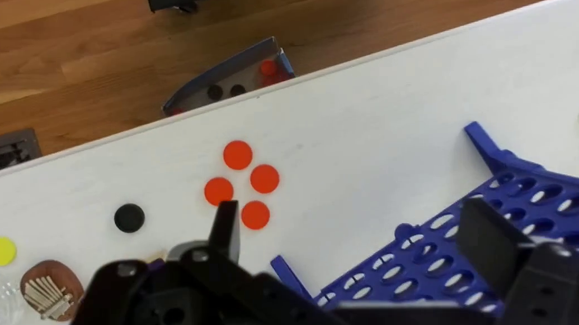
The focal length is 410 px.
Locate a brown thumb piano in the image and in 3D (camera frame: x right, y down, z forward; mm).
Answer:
[51, 290], at (-260, 139, 438)

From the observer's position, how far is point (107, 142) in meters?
0.438

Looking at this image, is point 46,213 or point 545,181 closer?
point 545,181

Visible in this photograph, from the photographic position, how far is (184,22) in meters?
1.021

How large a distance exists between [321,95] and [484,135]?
0.179m

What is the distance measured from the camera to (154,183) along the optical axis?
17.53 inches

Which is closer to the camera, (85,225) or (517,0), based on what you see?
(85,225)

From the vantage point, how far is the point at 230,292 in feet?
0.300

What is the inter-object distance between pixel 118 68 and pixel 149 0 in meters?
0.229

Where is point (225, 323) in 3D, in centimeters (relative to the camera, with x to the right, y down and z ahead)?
(-1.5, 3.8, 9.7)

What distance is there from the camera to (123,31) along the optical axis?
1.017m

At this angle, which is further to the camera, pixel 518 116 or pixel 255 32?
pixel 255 32

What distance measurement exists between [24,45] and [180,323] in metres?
1.153

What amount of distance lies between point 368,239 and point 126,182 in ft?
0.911

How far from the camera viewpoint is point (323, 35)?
104.9 cm

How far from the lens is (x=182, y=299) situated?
11.1cm

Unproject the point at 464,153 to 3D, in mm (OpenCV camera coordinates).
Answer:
(194, -10, 463)

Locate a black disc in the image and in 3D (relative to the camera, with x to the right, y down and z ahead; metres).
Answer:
[129, 217], at (-0.177, 0.061, 0.448)

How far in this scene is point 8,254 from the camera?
1.466 feet

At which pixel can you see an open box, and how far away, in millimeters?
[222, 71], 830 millimeters
